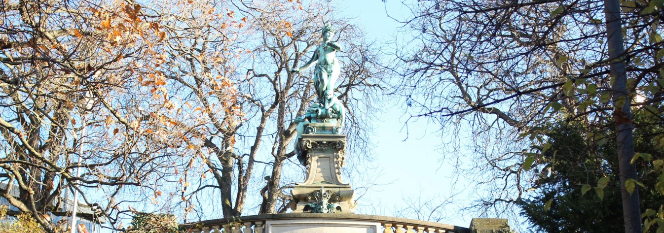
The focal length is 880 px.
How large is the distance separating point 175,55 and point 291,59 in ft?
33.6

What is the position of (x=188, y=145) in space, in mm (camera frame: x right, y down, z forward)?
(-2124, 423, 12973)

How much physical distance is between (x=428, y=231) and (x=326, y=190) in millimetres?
1779

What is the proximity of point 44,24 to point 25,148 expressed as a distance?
239 centimetres

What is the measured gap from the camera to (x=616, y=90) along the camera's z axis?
746 centimetres

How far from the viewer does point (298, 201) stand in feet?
47.1

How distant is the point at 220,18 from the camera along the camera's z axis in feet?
56.3

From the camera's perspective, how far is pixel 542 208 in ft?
42.5

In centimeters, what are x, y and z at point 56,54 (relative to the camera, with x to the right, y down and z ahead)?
(-365, -82, 1164)

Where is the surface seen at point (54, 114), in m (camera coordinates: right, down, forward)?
(-3.92, -0.03, 12.39)

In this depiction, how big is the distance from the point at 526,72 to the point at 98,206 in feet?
18.7

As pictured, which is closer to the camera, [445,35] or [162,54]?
[445,35]

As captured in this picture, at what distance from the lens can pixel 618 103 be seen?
7.35 meters

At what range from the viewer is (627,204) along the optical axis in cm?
759

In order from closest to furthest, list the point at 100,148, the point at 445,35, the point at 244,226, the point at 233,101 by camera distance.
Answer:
the point at 445,35 → the point at 100,148 → the point at 244,226 → the point at 233,101

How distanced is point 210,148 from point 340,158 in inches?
95.9

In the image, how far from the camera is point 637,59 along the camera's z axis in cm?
749

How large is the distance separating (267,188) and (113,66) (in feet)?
33.0

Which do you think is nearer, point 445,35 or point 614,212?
point 445,35

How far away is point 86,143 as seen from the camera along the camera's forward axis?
37.9 feet

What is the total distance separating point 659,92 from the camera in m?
7.79

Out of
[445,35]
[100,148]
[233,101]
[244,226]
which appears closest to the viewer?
[445,35]
